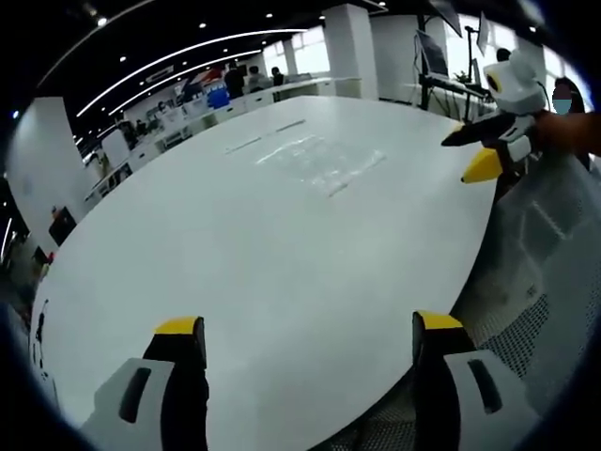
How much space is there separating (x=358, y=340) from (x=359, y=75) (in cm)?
480.0

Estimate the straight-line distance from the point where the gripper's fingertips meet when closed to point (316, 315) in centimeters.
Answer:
4.8

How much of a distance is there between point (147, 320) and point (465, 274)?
0.370 m

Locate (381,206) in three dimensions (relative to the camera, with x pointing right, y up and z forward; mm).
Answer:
(99, 27, 247)

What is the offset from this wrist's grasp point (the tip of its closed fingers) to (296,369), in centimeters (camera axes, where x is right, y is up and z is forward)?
(-0.5, -6.3, 0.5)

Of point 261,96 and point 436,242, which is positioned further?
point 261,96

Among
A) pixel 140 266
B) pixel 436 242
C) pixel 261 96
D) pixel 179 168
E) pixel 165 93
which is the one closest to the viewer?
pixel 436 242

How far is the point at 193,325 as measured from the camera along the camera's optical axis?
82mm

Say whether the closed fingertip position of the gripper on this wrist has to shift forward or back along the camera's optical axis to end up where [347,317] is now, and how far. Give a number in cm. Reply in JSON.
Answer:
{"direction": "forward", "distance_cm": 3.2}

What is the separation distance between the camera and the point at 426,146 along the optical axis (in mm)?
365

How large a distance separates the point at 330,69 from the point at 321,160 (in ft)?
16.016

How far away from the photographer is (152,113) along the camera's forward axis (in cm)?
320.6

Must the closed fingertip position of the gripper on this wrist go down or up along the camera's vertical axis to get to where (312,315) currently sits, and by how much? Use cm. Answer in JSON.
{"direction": "down", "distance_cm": 2.7}

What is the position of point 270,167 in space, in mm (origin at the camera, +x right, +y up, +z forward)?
(-69, 116, 378)

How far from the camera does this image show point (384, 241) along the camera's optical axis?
20.7 cm

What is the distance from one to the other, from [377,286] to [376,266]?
0.073 feet

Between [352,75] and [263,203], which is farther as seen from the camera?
[352,75]

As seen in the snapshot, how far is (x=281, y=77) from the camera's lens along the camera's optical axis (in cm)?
330.9

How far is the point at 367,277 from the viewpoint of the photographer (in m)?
0.180

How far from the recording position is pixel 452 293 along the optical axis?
0.145 metres

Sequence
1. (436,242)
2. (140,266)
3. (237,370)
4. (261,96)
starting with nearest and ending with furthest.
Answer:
(237,370)
(436,242)
(140,266)
(261,96)

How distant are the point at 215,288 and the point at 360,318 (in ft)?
0.502

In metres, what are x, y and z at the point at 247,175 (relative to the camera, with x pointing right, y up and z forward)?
(-0.116, 0.101, 0.372)

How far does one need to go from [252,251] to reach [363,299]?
5.38 inches

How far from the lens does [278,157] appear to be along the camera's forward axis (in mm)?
408

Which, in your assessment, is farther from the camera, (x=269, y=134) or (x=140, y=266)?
(x=269, y=134)

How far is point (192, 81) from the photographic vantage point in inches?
136.88
